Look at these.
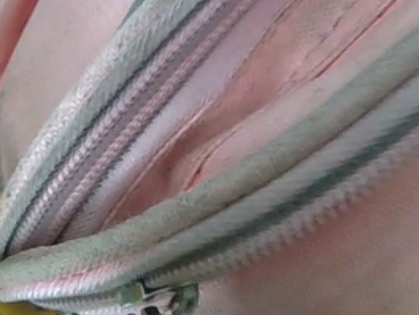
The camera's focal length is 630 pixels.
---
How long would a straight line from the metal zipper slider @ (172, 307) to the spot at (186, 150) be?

1.0 inches.

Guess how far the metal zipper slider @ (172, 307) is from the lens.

3.8 inches.

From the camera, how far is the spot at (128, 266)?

3.7 inches.

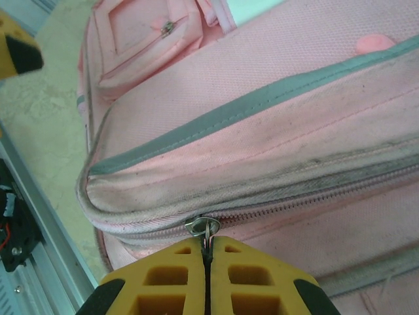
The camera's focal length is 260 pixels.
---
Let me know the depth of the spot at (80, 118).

15.3 inches.

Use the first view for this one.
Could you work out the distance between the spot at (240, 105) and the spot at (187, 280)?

1.2 inches.

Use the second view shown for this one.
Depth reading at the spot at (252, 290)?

2.3 inches.

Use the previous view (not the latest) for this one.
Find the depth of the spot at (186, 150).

4.2 inches.

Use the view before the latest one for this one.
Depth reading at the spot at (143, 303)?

3.8 inches.

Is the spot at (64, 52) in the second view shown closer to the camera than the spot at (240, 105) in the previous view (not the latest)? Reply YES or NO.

NO.

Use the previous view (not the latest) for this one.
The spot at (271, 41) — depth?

4.0 inches.

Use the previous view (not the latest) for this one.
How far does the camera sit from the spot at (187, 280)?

3.7 inches.

